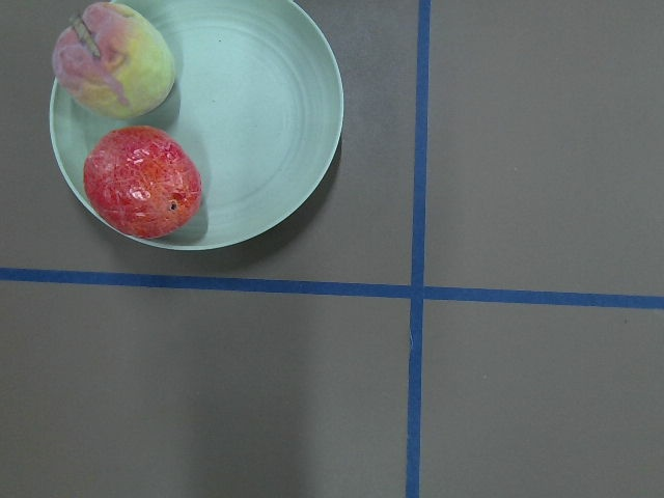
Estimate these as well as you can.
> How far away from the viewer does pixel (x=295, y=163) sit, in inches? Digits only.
15.3
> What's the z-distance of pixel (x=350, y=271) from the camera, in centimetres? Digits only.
38.7
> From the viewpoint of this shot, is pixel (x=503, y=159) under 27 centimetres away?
nope
